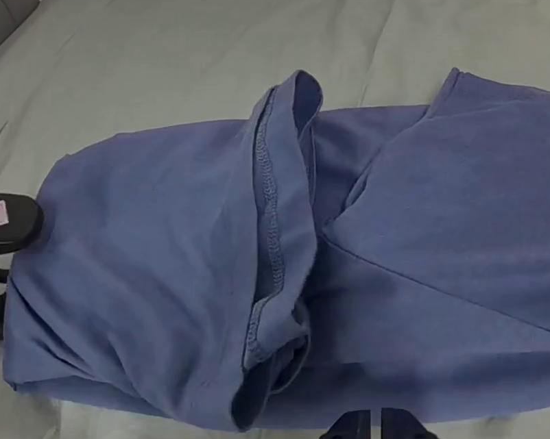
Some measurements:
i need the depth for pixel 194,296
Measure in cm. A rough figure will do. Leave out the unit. 18
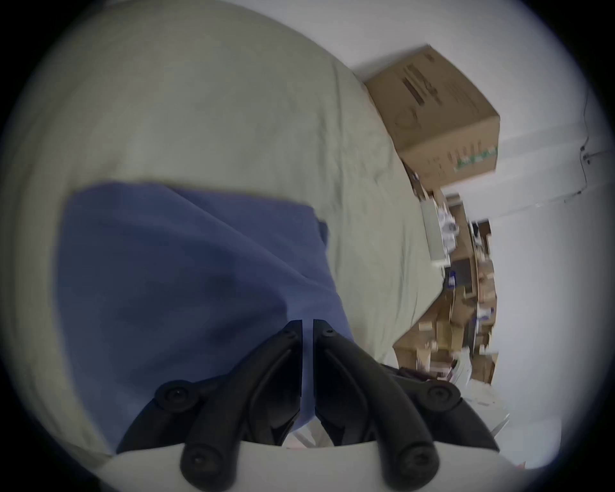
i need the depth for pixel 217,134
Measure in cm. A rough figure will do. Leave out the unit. 15
